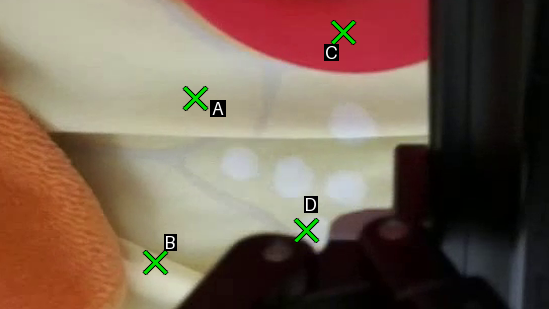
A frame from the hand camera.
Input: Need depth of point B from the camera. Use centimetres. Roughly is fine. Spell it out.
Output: twenty-seven centimetres
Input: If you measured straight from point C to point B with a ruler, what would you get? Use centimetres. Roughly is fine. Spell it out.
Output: eleven centimetres
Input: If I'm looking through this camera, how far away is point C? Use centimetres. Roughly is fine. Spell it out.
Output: twenty-one centimetres
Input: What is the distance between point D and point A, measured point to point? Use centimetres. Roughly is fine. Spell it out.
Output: seven centimetres
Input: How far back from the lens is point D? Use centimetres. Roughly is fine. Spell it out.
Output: twenty-seven centimetres
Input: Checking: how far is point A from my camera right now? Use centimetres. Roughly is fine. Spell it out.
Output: twenty-four centimetres
